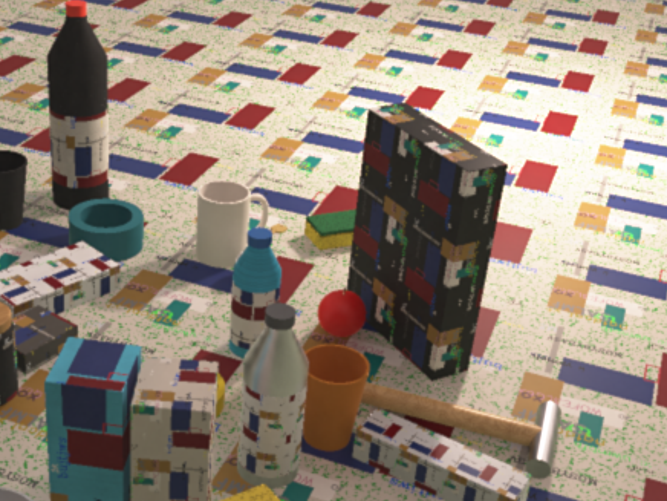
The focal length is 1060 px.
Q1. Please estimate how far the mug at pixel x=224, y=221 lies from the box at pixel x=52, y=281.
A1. Approx. 25 cm.

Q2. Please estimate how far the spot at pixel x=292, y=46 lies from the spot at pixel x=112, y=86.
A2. Approx. 48 cm.

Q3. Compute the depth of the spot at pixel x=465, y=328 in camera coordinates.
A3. Approx. 129 cm.

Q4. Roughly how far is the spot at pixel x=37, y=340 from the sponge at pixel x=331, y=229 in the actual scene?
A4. Approx. 49 cm.

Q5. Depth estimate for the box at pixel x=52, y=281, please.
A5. Approx. 135 cm.

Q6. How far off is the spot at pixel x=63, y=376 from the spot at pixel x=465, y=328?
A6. Approx. 56 cm.

